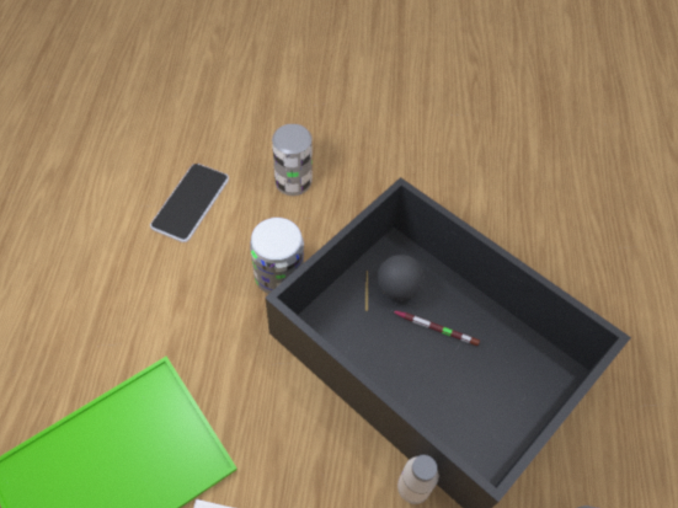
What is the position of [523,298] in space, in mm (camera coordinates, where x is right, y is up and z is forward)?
(275, -67, 1051)

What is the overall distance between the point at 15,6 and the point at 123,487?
1115mm

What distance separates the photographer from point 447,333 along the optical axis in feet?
3.51

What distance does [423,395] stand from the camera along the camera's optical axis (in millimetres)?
1022

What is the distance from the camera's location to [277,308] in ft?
3.14

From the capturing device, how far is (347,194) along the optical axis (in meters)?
1.22

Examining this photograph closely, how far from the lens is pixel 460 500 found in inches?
36.44

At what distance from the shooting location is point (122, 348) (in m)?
1.04

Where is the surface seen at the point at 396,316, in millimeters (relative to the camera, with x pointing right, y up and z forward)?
(90, -100, 1089)

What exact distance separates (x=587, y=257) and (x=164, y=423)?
2.398 ft

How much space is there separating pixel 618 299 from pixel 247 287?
1.938 ft

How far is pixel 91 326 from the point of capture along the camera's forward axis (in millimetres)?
1060

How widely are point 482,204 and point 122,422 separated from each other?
2.300 ft

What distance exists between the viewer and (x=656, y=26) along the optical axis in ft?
4.83
